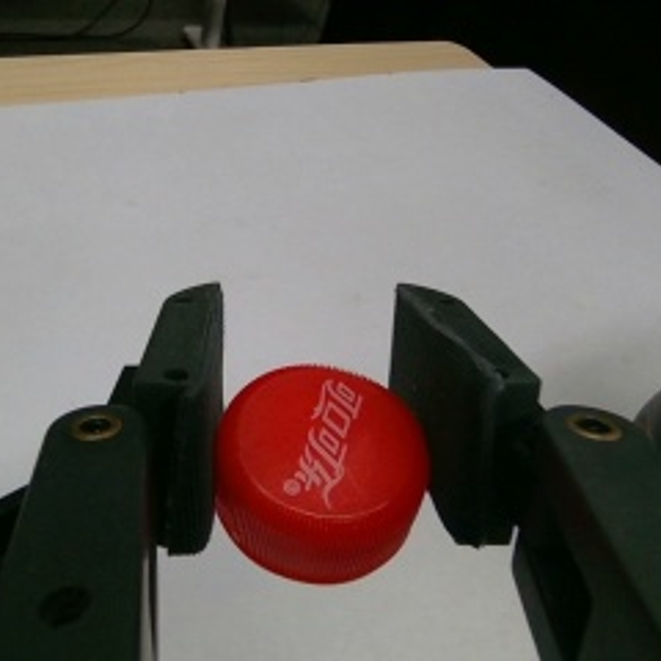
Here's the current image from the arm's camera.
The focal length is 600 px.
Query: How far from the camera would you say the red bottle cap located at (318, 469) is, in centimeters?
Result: 8.3
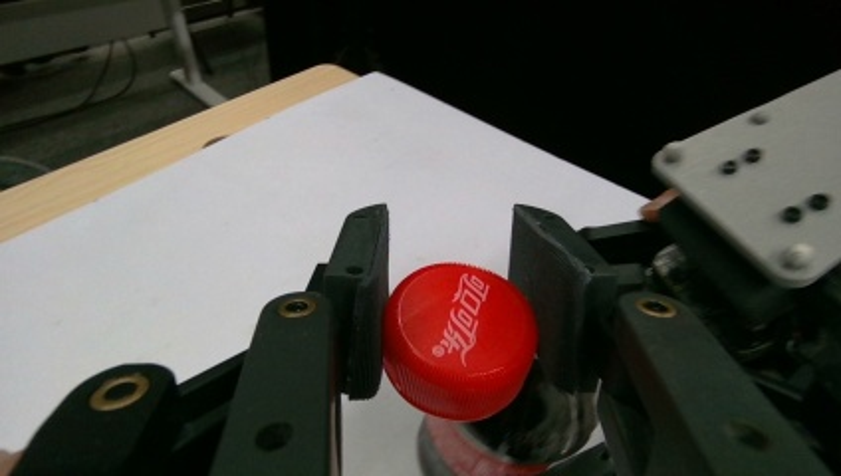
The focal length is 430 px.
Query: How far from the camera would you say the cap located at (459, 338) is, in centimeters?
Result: 8.2
